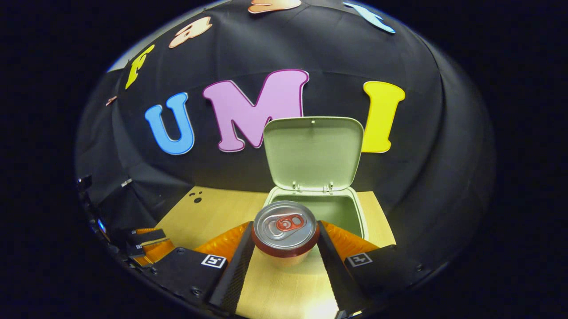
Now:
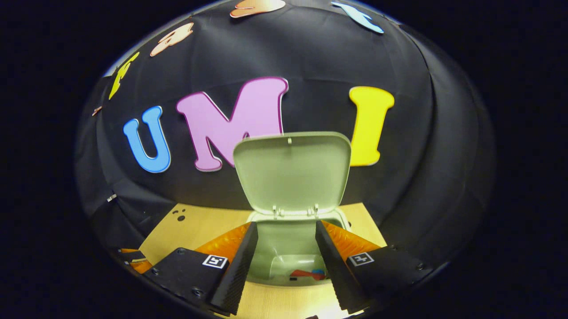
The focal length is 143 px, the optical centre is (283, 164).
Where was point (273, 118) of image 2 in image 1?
[294, 105]
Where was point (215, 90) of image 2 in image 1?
[240, 79]
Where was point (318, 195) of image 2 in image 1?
[334, 174]
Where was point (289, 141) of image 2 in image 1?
[312, 121]
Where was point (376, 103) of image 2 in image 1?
[388, 96]
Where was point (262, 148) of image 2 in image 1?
[286, 127]
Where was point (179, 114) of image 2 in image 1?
[205, 100]
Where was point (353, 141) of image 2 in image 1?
[366, 130]
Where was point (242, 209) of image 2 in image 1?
[259, 191]
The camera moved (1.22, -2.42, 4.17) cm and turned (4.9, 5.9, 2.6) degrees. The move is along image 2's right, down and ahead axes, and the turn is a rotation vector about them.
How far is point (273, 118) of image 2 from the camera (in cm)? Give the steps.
In image 1: (294, 105)
Lens distortion: too large to triangulate
Depth ≈ 36.2 cm
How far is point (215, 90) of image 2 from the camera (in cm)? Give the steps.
In image 1: (240, 79)
Lens distortion: too large to triangulate
Depth ≈ 31.2 cm
